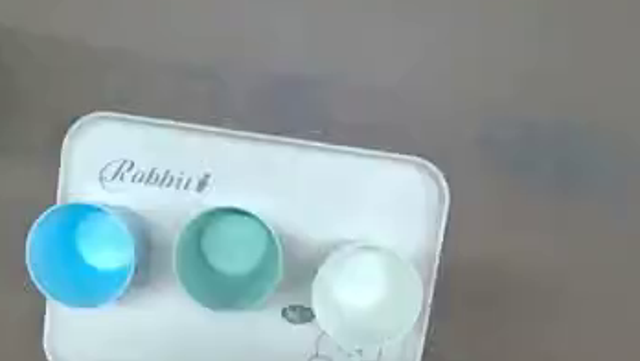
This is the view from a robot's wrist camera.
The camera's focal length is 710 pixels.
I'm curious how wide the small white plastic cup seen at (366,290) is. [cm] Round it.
About 9 cm.

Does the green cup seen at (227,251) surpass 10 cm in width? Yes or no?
no

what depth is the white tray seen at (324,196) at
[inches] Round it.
Depth: 22 in.

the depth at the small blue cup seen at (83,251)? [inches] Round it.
That's 21 in.

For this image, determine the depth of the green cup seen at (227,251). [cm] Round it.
I'd say 55 cm.

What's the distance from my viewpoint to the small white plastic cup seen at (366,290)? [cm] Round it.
Its depth is about 58 cm.

